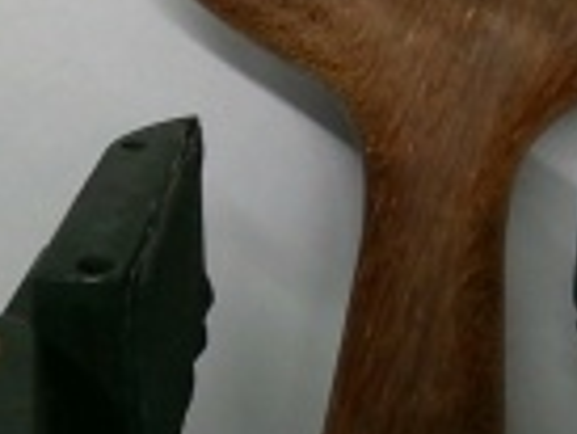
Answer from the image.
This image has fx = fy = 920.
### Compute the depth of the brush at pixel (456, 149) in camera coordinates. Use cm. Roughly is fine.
I'd estimate 11 cm.

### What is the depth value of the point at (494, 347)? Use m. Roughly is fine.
It's 0.11 m away.

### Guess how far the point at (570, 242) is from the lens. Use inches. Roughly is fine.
Approximately 5 in.

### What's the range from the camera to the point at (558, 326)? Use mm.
Roughly 124 mm from the viewpoint.

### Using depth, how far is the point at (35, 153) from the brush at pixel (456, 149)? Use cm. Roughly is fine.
roughly 6 cm

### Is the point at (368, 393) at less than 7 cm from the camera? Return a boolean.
False

